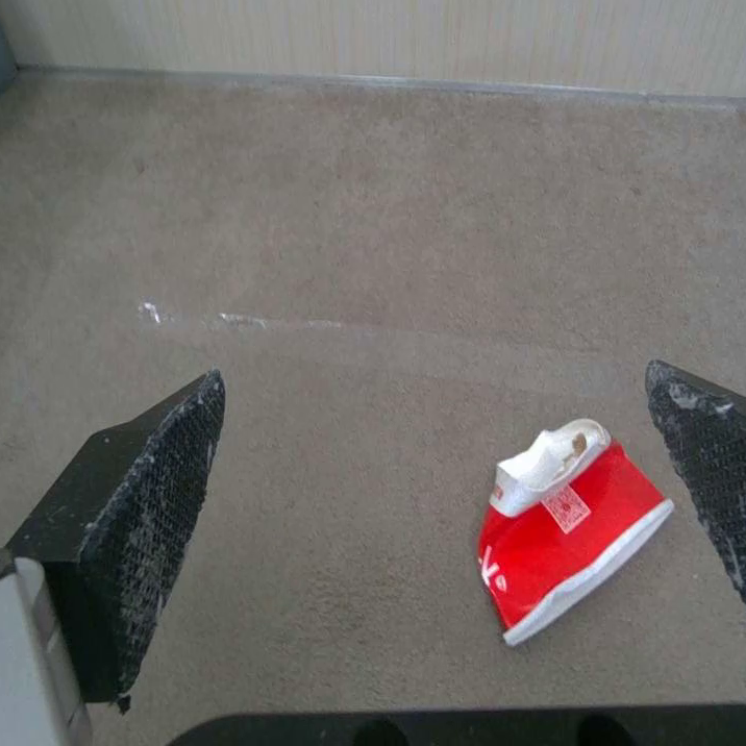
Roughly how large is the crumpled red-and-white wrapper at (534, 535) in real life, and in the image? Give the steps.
Physical size ≈ 14.6 cm
Opposite edges: (481, 577), (631, 460)
Apparent size = sqrt((631 - 481)^2 + (577 - 460)^2) = 190 px
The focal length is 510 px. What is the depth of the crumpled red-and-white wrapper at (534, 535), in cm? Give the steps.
Distance from the camera = focal length * physical size / apparent size = 510 * 14.6 / 190 = 39.2 cm
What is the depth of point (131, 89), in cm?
77.8
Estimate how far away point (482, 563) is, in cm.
38.7
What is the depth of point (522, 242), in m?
0.589
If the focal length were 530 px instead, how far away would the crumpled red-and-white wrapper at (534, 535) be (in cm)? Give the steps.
Distance from the camera = focal length * physical size / apparent size = 530 * 14.6 / 190 = 40.7 cm
